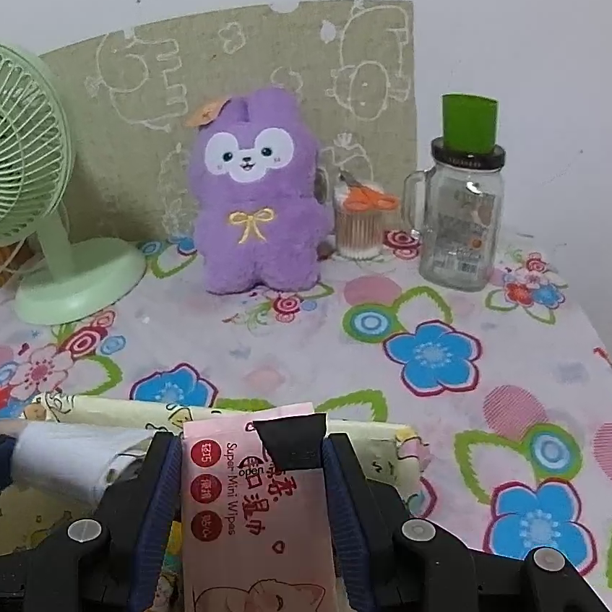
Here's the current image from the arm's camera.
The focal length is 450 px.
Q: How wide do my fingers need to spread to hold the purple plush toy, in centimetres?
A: around 11.8 centimeters
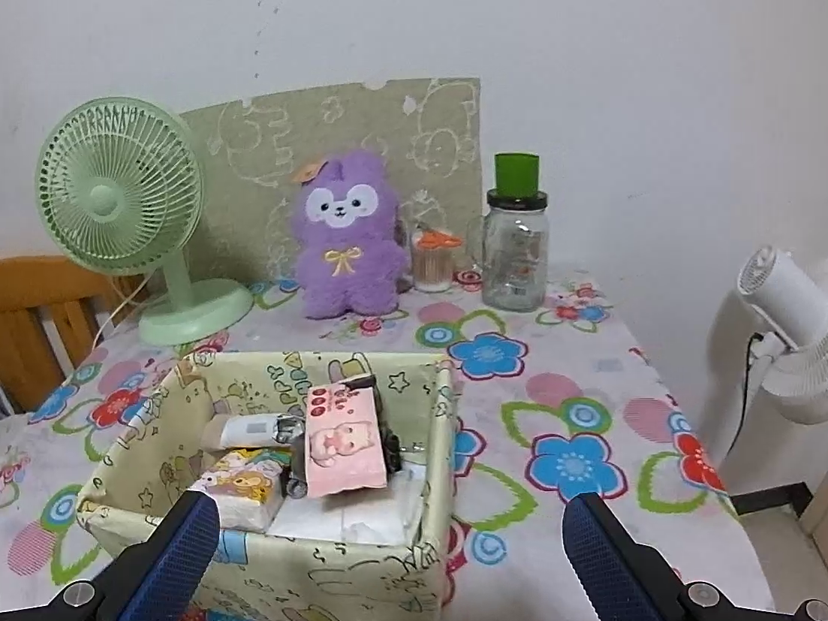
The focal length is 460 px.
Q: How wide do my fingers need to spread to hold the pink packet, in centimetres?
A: around 3.9 centimeters
